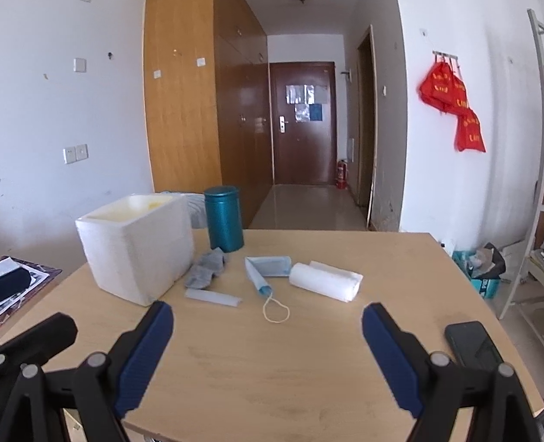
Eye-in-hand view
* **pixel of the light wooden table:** (310, 392)
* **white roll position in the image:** (325, 281)
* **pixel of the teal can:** (224, 219)
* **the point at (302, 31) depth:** 336 cm
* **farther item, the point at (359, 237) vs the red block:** Red block not visible
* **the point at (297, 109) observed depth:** 395 cm
